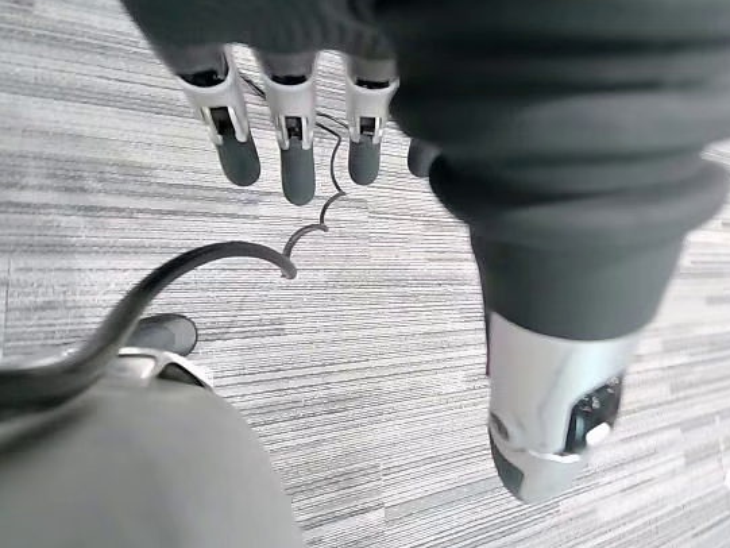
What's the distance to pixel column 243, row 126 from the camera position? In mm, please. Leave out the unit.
148

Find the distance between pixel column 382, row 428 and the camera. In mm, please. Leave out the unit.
683

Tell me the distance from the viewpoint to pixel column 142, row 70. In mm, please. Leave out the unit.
571

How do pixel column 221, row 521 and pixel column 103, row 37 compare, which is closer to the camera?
pixel column 221, row 521

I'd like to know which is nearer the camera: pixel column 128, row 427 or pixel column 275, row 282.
pixel column 128, row 427

